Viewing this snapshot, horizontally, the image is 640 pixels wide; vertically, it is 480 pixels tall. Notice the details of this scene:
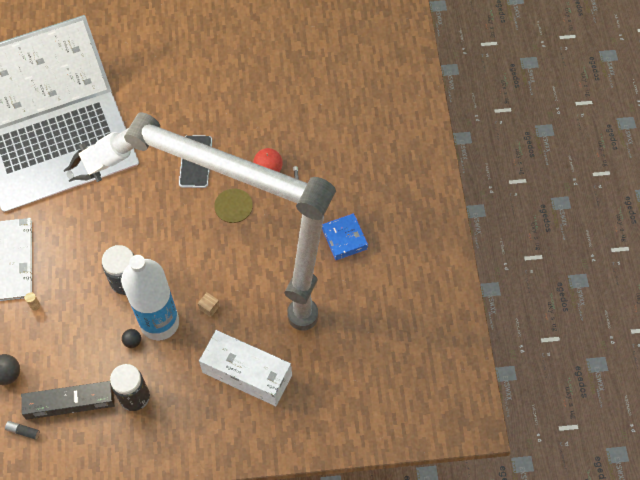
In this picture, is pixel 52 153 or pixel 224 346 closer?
pixel 224 346

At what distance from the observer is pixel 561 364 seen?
3.321m

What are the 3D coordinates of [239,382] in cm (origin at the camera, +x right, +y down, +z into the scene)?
(-17.0, 30.1, 232.4)

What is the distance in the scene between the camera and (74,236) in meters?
2.544

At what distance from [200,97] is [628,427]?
1.590 m

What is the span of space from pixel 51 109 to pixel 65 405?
0.767m

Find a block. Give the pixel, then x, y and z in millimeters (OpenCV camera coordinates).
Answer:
[208,304], at (-246, 142, 2427)

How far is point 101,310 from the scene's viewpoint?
2.460m

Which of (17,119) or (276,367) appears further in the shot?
(17,119)

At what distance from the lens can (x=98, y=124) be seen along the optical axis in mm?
2665

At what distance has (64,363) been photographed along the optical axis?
7.888 ft

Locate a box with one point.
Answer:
[344, 236]

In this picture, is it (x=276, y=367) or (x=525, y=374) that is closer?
(x=276, y=367)

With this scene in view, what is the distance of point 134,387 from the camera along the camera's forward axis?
225.0 centimetres

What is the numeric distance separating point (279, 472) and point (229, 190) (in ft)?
2.241

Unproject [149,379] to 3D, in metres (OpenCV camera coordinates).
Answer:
(-0.370, 0.303, 2.386)

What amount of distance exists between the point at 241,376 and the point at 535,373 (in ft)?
4.251

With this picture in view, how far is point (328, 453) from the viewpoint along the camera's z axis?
2308 millimetres

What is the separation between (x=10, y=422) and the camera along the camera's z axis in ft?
7.633
